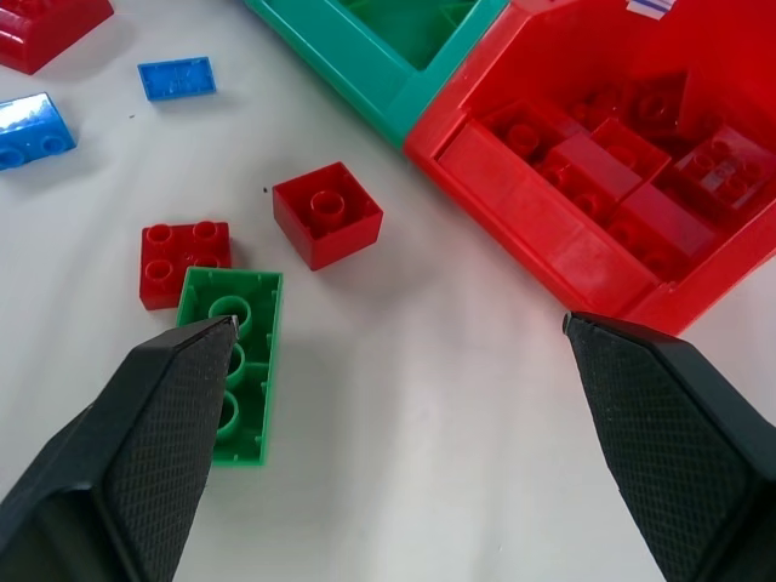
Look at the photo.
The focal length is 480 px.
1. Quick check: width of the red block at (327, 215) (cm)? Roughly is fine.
Just about 4 centimetres.
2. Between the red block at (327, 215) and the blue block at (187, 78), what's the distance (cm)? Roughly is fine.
Roughly 11 centimetres.
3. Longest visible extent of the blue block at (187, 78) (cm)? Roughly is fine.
3 centimetres or so.
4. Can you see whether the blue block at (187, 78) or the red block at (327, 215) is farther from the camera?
I'd go with the blue block.
